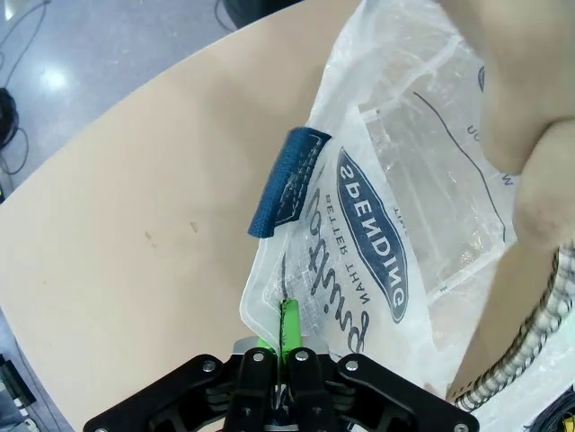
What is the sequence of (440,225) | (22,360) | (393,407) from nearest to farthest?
(393,407), (440,225), (22,360)

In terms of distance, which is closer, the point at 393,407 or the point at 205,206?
the point at 393,407

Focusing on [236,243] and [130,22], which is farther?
[130,22]

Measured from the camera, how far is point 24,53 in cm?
126.9

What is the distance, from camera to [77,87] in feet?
4.110

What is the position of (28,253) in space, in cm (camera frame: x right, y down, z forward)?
(-35.4, 4.2, 36.0)

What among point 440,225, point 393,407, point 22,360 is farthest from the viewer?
point 22,360

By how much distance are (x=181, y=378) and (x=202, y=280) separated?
286 mm

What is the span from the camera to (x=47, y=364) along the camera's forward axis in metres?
0.354

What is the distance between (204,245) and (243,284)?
0.209ft

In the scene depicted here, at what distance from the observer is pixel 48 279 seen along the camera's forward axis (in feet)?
1.183

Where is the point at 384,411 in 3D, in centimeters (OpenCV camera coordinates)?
(3.1, 5.7, 8.3)

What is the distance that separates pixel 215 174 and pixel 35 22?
2.038 m

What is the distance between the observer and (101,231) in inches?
14.43

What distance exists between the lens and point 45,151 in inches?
48.62

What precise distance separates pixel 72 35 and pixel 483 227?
1.916m

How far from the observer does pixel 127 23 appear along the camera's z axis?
1267mm

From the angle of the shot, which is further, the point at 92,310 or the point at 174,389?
the point at 92,310

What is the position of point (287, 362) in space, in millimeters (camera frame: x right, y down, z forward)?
(2, 46, 101)

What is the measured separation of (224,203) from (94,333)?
0.795ft

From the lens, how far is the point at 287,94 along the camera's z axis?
38.0cm

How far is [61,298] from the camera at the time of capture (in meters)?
0.361

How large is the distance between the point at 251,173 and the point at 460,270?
264mm
